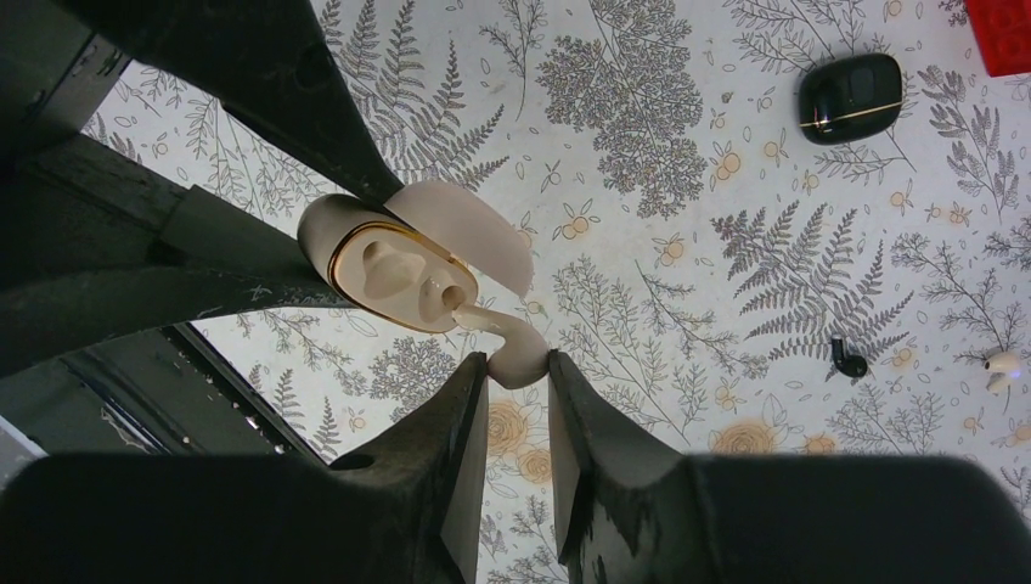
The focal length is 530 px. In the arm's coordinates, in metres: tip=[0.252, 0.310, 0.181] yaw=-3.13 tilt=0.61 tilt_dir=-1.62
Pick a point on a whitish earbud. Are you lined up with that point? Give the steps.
Whitish earbud: at (517, 365)
Spot straight below the gripper: (517, 362)
Gap right in the image ≈ -0.001 m
Gap up in the image ≈ 0.003 m
Image right, in the arm's axes = (cos(yaw), sin(yaw)) = (cos(-3.13), sin(-3.13)) = (-1.000, -0.012)
Image up, in the arm's axes = (-sin(yaw), cos(yaw)) = (0.012, -1.000)
Move = gap right · image right + gap up · image up = -0.001 · (-1.000, -0.012) + 0.003 · (0.012, -1.000) = (0.001, -0.003) m
Goal = tip + move = (0.252, 0.310) + (0.001, -0.003) = (0.253, 0.307) m
Distance to move = √(0.001² + (-0.003)²) = 0.003 m
Lined up (within 0.02 m)? 0.003 < 0.02, so yes
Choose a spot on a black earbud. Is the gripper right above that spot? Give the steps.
Black earbud: at (850, 364)
Spot straight below the gripper: (517, 362)
Gap right in the image ≈ 0.220 m
Gap up in the image ≈ -0.075 m
Image right, in the arm's axes = (cos(yaw), sin(yaw)) = (cos(-3.13), sin(-3.13)) = (-1.000, -0.012)
Image up, in the arm's axes = (-sin(yaw), cos(yaw)) = (0.012, -1.000)
Move = gap right · image right + gap up · image up = 0.220 · (-1.000, -0.012) + (-0.075) · (0.012, -1.000) = (-0.221, 0.072) m
Goal = tip + move = (0.252, 0.310) + (-0.221, 0.072) = (0.031, 0.382) m
Distance to move = √((-0.221)² + 0.072²) = 0.232 m
Lined up (within 0.02 m)? 0.232 ≥ 0.02, so no
